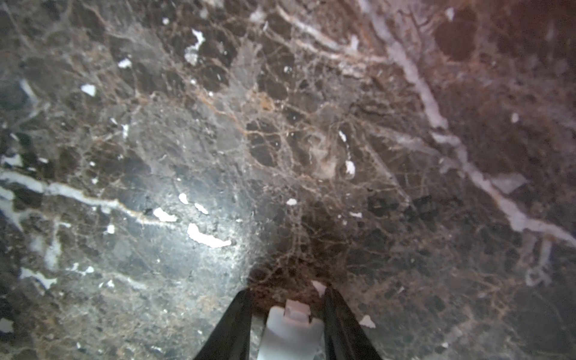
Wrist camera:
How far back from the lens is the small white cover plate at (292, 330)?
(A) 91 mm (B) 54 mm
A
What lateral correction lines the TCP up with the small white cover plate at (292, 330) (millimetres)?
Right: 4 mm
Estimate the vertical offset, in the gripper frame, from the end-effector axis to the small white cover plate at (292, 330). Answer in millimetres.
Down: 8 mm
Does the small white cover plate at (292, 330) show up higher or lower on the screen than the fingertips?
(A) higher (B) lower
B
